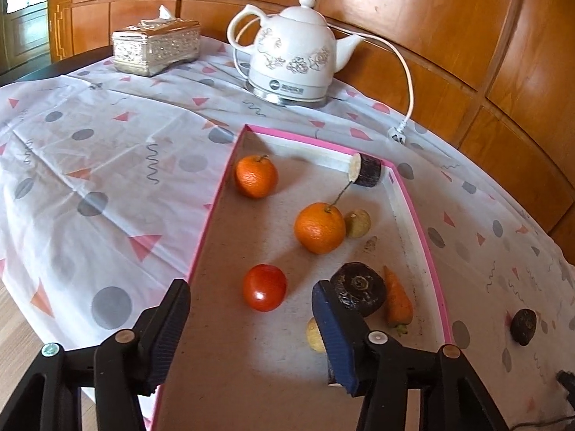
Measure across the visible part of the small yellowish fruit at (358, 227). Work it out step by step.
Real span ≈ 2.2 cm
Edge pixels: (356, 211), (360, 237)
Apparent span = √((360 − 356)² + (237 − 211)²) = 26 px
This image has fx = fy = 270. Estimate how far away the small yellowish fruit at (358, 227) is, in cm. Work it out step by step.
Distance = focal length × real span ÷ apparent span = 270 × 2.2 ÷ 26 = 22.8 cm
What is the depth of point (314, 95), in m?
0.41
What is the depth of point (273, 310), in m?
0.17
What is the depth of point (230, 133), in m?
0.31
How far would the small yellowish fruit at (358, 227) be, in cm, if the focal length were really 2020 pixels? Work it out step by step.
Distance = focal length × real span ÷ apparent span = 2020 × 2.2 ÷ 26 = 170.9 cm
